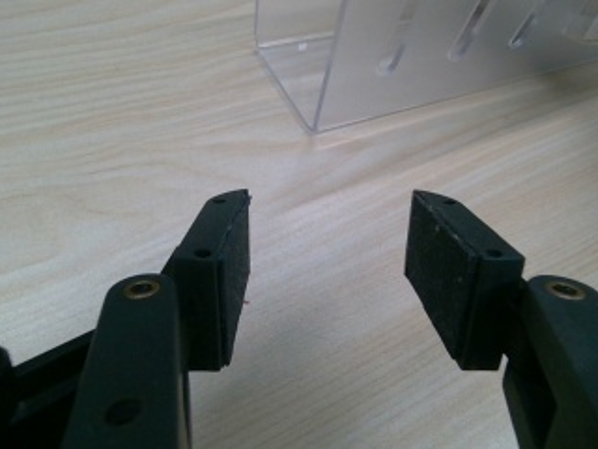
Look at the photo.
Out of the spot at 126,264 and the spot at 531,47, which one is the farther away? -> The spot at 531,47.
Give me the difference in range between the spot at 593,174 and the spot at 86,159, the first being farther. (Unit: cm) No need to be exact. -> ~4 cm.
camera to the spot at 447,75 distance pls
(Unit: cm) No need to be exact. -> ~19 cm.
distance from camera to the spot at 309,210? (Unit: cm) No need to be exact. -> ~16 cm.
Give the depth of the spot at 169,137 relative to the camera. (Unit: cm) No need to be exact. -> ~17 cm.
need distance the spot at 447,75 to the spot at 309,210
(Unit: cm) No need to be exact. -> ~10 cm.
